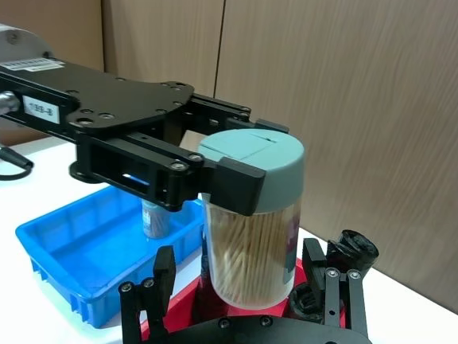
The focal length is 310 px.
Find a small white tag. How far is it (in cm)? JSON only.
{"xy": [34, 64], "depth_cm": 17.1}
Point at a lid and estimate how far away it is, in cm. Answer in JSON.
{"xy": [270, 150], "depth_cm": 13.7}
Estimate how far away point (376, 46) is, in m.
0.459
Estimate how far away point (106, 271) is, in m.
0.474
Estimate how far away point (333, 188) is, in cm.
57.0
